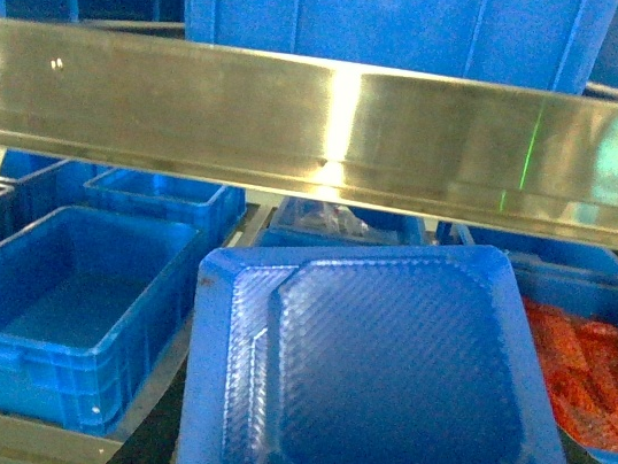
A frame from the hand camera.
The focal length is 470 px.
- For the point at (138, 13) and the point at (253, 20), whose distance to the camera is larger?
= point at (138, 13)
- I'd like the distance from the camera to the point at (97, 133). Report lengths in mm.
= 357
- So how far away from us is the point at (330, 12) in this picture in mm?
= 352
